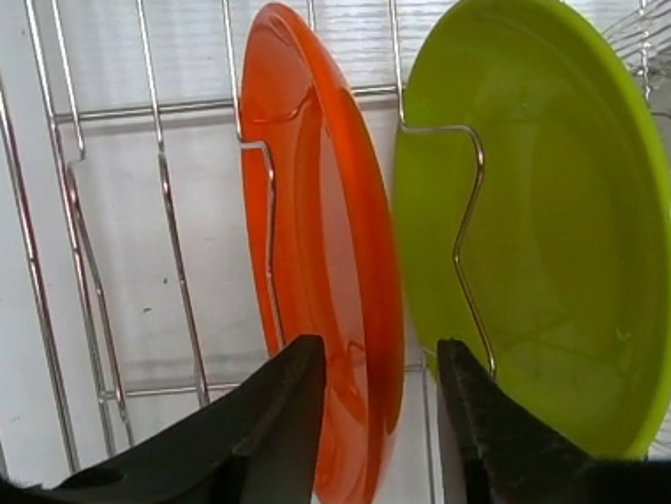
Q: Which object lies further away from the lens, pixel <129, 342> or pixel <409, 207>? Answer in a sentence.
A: That would be pixel <129, 342>.
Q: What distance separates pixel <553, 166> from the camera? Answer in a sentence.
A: Pixel <553, 166> sits about 17.8 cm away.
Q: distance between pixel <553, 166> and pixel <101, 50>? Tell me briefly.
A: Roughly 18.7 cm.
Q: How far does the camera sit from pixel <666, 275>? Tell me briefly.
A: 14.0 cm or so.
